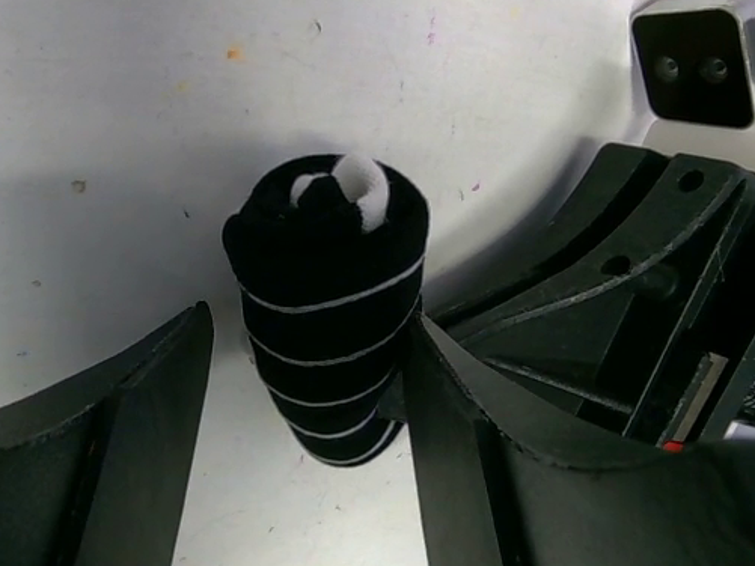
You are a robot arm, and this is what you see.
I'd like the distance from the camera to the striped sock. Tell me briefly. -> 4.8 in from the camera.
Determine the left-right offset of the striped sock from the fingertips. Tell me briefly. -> From here, 0.3 in to the right.
